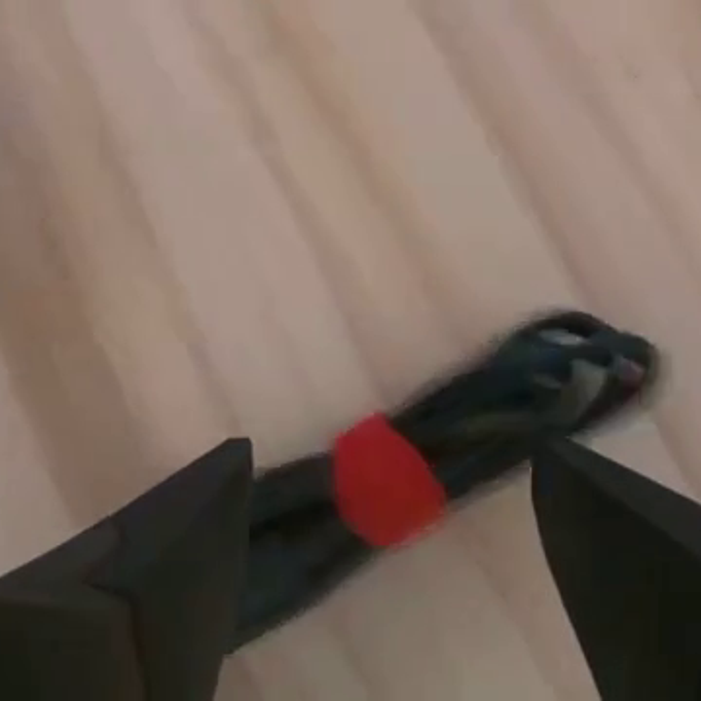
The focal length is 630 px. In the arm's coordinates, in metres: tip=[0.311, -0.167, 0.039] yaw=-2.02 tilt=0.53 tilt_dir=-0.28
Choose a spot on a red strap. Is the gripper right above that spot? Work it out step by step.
Red strap: at (388, 487)
Going straight down, the gripper lands at: (399, 460)
Gap right in the image ~ -0.002 m
Gap up in the image ~ -0.005 m
Image right, in the arm's axes = (cos(yaw), sin(yaw)) = (cos(-2.02), sin(-2.02)) = (-0.434, -0.901)
Image up, in the arm's axes = (-sin(yaw), cos(yaw)) = (0.901, -0.434)
Move = gap right * image right + gap up * image up = -0.002 * (-0.434, -0.901) + (-0.005) * (0.901, -0.434) = (-0.004, 0.004) m
Goal = tip + move = (0.311, -0.167) + (-0.004, 0.004) = (0.307, -0.163) m
Distance to move = sqrt((-0.004)**2 + 0.004**2) = 0.006 m
Lined up (within 0.02 m)? 0.006 < 0.02, so yes
